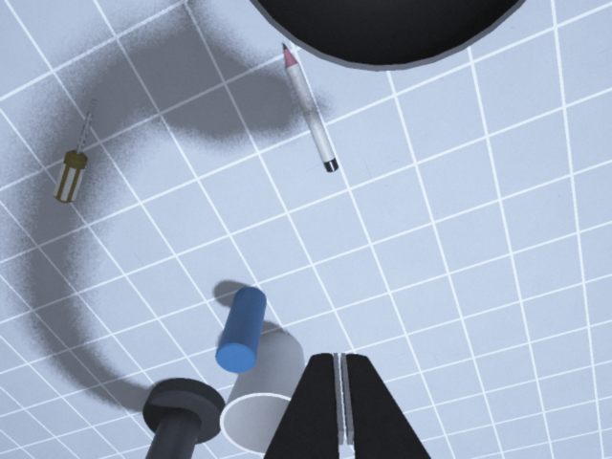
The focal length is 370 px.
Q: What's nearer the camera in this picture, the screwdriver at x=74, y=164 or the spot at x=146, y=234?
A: the screwdriver at x=74, y=164
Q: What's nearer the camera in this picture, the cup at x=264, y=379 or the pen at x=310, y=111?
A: the pen
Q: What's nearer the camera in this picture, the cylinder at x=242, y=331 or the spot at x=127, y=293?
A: the cylinder at x=242, y=331
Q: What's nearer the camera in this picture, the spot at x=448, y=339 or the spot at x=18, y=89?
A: the spot at x=18, y=89
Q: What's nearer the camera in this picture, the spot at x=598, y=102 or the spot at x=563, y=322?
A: the spot at x=598, y=102
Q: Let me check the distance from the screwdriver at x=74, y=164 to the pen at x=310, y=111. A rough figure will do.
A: 19 centimetres
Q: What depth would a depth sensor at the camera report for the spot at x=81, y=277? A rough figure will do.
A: 35 centimetres
